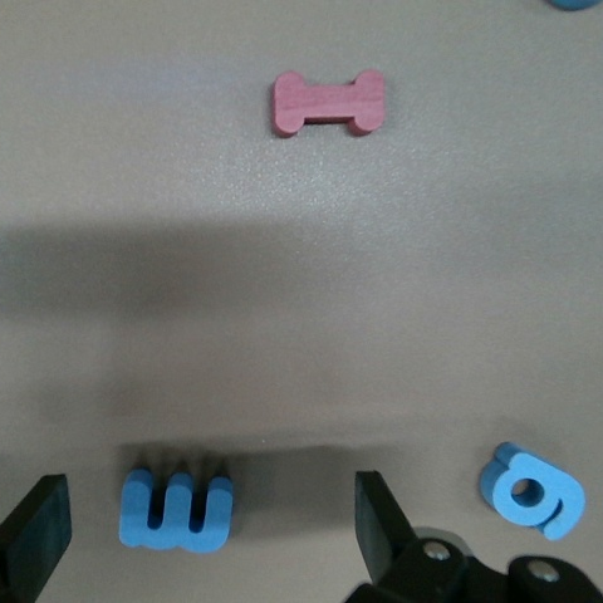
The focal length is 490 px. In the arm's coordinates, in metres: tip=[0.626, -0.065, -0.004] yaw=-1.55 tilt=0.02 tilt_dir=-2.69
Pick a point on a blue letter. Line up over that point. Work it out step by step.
Blue letter: at (176, 510)
Going straight down, the gripper lands at: (213, 480)
Gap right in the image ~ -0.012 m
Gap up in the image ~ -0.006 m
Image right, in the arm's axes = (cos(yaw), sin(yaw)) = (cos(-1.55), sin(-1.55)) = (0.021, -1.000)
Image up, in the arm's axes = (-sin(yaw), cos(yaw)) = (1.000, 0.021)
Move = gap right * image right + gap up * image up = -0.012 * (0.021, -1.000) + (-0.006) * (1.000, 0.021) = (-0.006, 0.012) m
Goal = tip + move = (0.626, -0.065) + (-0.006, 0.012) = (0.620, -0.053) m
Distance to move = sqrt((-0.006)**2 + 0.012**2) = 0.013 m
Lined up before moving (within 0.02 m)? 0.013 < 0.02, so yes
